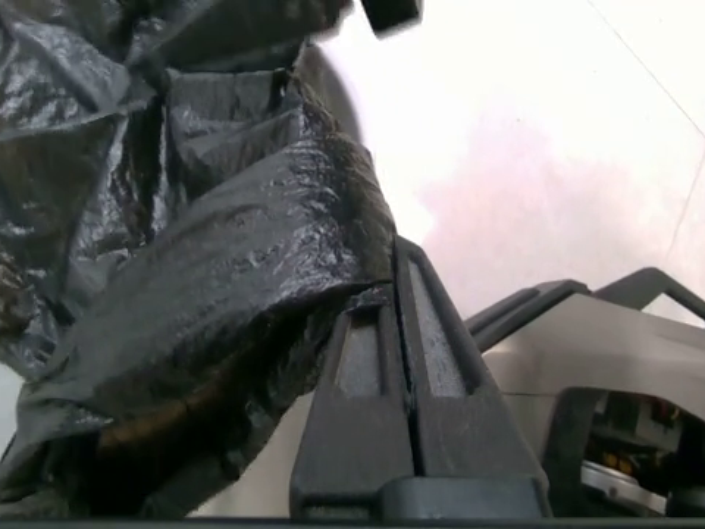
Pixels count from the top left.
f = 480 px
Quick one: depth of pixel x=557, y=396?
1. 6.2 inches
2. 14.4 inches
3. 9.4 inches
2
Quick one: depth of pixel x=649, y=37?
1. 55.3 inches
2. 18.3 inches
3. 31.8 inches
3
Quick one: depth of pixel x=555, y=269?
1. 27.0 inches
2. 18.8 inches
1
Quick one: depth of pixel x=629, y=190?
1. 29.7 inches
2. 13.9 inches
1
